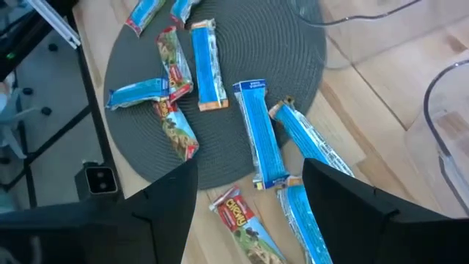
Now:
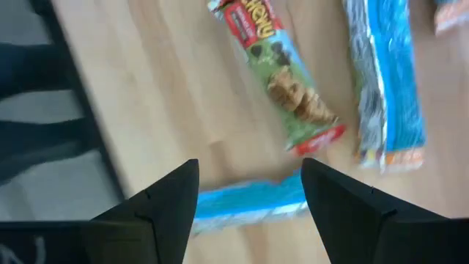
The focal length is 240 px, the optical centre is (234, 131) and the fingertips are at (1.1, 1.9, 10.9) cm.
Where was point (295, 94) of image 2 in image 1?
[265, 259]
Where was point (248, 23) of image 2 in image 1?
[231, 217]
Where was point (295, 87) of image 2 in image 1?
[264, 255]
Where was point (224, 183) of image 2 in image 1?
out of view
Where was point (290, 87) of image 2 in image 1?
[261, 255]
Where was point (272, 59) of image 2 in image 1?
[247, 238]
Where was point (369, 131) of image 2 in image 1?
out of view
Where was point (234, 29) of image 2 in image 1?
[224, 220]
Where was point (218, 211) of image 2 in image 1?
out of view
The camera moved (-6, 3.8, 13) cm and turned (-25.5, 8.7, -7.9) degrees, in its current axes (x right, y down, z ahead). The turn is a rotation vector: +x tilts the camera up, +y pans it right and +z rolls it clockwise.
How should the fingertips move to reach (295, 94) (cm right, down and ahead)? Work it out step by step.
Match in image 1: (265, 259)
Lens distortion: small
With the camera's turn undone = (265, 259) rotated by (25.5, -8.7, 7.9) degrees = (218, 142)
Shift in x = 218 - 295 = -77 px
Pixels from centre = 218 - 234 = -16 px
Depth = (focal length × move right - pixels from centre × move ahead) / shift = (240 × (-6) - (-16) × 13) / (-77) = (-1440 - (-208)) / (-77) = -1232 / (-77) = 16.0 cm
Right of the camera = (x - centre x) × depth / focal length = (295 - 234) × 16.0 / 240 = 4.1 cm
Down from the camera = (y - centre y) × depth / focal length = (94 - 131) × 16.0 / 240 = -2.5 cm
From the fingertips = (right, down, depth) - fingertips = (4.1, -2.5, 16.0) - (1.1, 1.9, 10.9) = (3.0, -4.4, 5.1) cm
Between the fingers? no
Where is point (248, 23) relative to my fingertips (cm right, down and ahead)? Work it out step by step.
Match in image 1: (231, 217)
Lens distortion: small
With the camera's turn undone = (231, 217) rotated by (25.5, -8.7, 7.9) degrees = (191, 104)
Shift in y = 104 - 23 = 81 px
Pixels from centre = 104 - 131 = -27 px
Depth = (focal length × move down - pixels from centre × move ahead) / shift = (240 × 3.8 - (-27) × 13) / 81 = (912 - (-351)) / 81 = 1263 / 81 = 15.6 cm
Right of the camera = (x - centre x) × depth / focal length = (248 - 234) × 15.6 / 240 = 0.9 cm
Down from the camera = (y - centre y) × depth / focal length = (23 - 131) × 15.6 / 240 = -7.0 cm
From the fingertips = (right, down, depth) - fingertips = (0.9, -7.0, 15.6) - (1.1, 1.9, 10.9) = (-0.2, -8.9, 4.7) cm
Between the fingers? no
